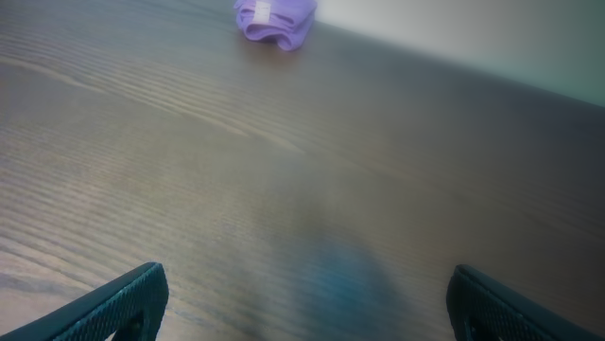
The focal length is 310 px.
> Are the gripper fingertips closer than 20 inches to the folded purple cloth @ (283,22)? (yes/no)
yes
